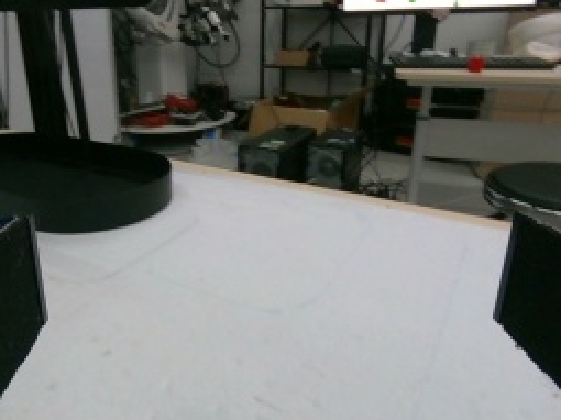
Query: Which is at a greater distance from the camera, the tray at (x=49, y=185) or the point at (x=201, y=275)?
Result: tray at (x=49, y=185)
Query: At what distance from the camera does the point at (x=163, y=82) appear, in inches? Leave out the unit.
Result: 119.1
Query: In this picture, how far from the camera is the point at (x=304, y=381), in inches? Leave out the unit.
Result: 9.2
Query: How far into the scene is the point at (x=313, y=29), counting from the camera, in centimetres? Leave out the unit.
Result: 319.1
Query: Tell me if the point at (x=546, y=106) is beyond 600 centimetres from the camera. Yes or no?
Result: No
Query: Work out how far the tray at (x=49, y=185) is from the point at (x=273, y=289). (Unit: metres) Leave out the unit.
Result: 0.294
